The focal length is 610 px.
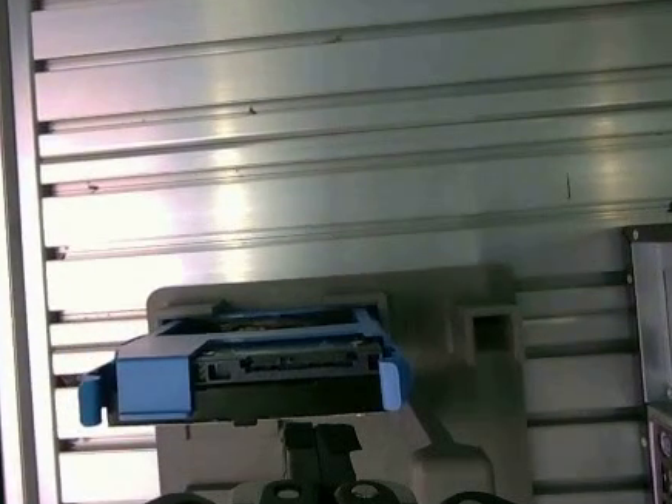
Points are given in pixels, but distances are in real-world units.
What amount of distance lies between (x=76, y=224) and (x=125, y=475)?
159 millimetres

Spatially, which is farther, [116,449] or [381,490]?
[116,449]

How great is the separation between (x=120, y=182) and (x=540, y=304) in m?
0.266

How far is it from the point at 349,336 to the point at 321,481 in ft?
0.400

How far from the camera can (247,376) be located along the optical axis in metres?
0.218

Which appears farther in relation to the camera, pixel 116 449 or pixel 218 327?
pixel 116 449

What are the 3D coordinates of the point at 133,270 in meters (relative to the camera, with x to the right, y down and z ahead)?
(-0.126, 0.012, 0.372)

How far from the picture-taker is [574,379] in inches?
14.87

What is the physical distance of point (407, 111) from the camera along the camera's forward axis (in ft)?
1.225

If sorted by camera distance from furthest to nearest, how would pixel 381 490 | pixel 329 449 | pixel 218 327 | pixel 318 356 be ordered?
pixel 218 327 → pixel 318 356 → pixel 329 449 → pixel 381 490

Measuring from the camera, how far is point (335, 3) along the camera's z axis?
371 millimetres

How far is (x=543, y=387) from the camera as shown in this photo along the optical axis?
1.238ft

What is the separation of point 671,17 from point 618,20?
3.1cm

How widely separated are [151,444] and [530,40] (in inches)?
13.32

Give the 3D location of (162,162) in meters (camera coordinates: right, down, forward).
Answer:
(-0.108, -0.056, 0.371)

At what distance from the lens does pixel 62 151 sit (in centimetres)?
36.9

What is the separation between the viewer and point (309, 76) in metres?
0.372

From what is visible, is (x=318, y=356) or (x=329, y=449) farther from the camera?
(x=318, y=356)

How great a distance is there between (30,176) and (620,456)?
39.5 centimetres

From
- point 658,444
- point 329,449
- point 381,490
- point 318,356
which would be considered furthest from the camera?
point 658,444

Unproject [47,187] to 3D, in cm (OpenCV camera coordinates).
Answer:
(-18.4, -4.1, 37.2)

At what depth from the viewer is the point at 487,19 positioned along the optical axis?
374 mm

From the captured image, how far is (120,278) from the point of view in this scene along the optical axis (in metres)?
0.372
